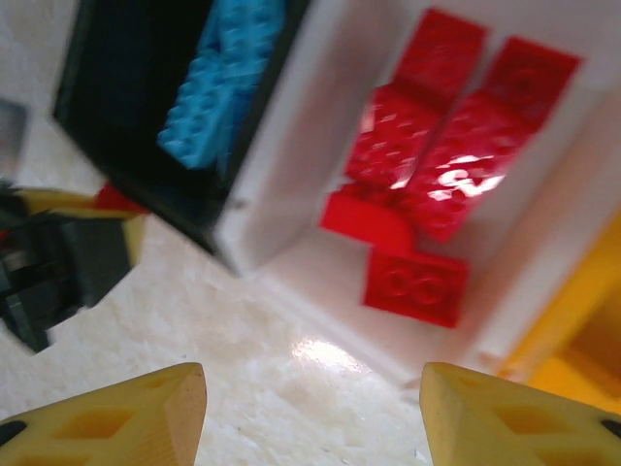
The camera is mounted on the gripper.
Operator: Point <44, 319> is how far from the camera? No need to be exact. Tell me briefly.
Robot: The z-distance from the camera to point <44, 319> is 8 inches.
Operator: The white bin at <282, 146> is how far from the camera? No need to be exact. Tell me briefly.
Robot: The z-distance from the camera to the white bin at <282, 146> is 6 inches.
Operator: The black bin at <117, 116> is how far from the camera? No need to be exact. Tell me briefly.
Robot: The z-distance from the camera to the black bin at <117, 116> is 9 inches.
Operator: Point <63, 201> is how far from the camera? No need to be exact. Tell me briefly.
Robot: The z-distance from the camera to point <63, 201> is 10 inches.
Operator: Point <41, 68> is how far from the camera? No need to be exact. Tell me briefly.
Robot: The z-distance from the camera to point <41, 68> is 13 inches.
